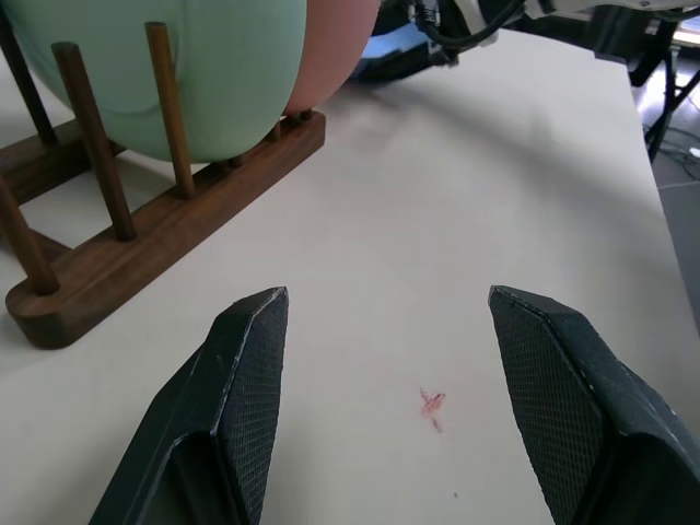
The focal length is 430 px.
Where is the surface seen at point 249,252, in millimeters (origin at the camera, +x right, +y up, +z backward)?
(-50, 6, -215)

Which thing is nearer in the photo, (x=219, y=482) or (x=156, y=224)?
(x=219, y=482)

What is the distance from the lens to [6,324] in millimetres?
168

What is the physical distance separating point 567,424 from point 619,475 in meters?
0.01

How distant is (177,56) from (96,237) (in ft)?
0.27

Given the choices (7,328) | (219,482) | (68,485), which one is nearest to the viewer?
(219,482)

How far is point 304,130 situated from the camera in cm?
27.6

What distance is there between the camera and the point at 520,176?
29.9cm

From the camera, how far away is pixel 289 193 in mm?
256

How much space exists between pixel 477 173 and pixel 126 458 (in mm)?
280

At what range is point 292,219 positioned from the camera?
238mm

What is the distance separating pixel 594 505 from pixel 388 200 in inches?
8.31

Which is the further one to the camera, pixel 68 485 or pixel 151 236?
pixel 151 236

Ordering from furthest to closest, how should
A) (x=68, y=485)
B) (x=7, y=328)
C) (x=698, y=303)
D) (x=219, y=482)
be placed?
1. (x=698, y=303)
2. (x=7, y=328)
3. (x=68, y=485)
4. (x=219, y=482)

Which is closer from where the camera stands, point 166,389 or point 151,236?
point 166,389

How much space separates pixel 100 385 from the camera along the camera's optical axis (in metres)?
0.15

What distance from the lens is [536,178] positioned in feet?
0.98

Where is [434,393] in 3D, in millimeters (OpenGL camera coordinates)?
(33, -50, -166)

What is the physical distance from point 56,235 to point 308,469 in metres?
0.17

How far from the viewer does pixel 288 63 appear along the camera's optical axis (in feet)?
0.58

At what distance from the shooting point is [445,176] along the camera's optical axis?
11.33 inches

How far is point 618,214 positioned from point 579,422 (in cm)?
26.0

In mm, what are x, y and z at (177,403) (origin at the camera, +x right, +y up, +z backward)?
(-26, -21, -64)
